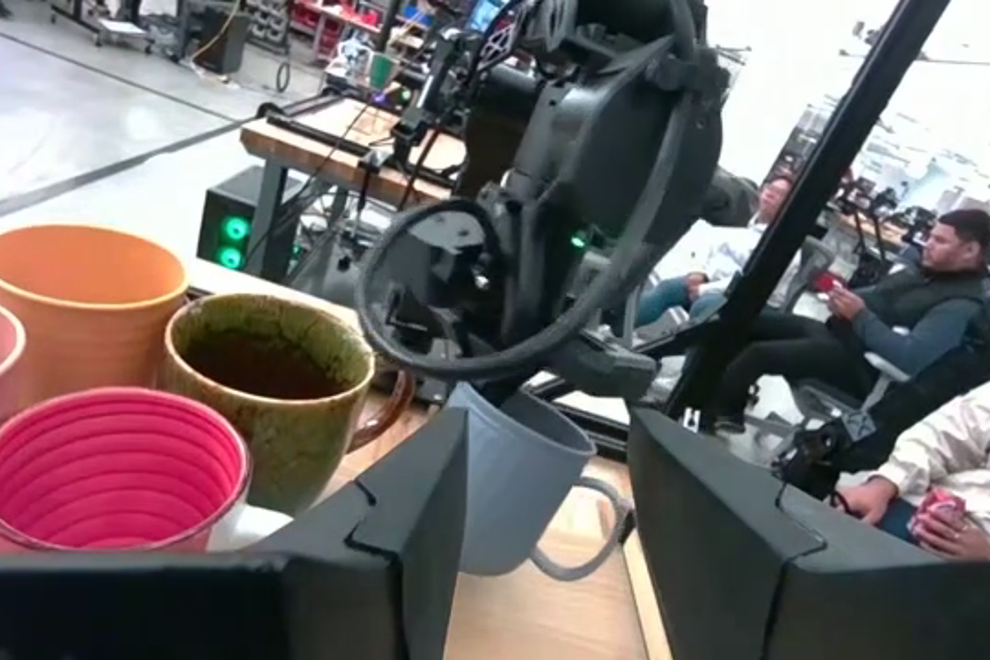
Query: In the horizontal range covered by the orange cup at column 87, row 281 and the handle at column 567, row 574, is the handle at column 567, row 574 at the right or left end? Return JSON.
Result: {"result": "right"}
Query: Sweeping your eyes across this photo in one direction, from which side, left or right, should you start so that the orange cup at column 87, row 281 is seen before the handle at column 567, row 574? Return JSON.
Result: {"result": "left"}
